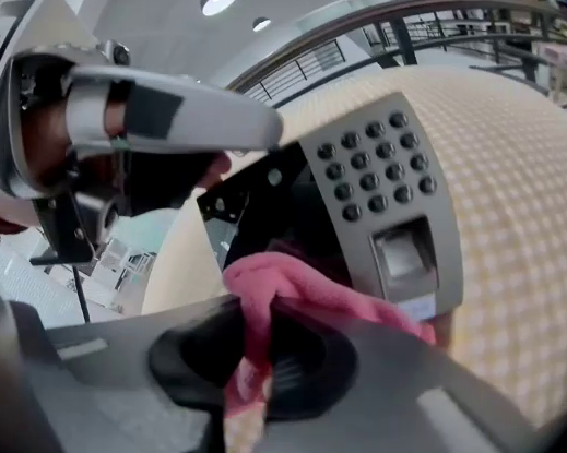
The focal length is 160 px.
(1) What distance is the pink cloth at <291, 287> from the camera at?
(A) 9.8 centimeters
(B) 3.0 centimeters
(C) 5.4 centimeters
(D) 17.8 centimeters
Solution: A
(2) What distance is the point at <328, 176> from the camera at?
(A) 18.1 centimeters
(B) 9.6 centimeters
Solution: B
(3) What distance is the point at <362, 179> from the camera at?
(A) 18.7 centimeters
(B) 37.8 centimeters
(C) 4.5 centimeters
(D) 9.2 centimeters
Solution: D
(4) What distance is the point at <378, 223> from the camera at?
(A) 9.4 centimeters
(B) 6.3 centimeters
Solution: A
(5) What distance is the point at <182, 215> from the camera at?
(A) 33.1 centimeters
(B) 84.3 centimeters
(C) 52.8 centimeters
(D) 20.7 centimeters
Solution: C
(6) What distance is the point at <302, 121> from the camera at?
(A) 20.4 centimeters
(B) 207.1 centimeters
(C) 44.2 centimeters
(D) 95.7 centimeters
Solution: C
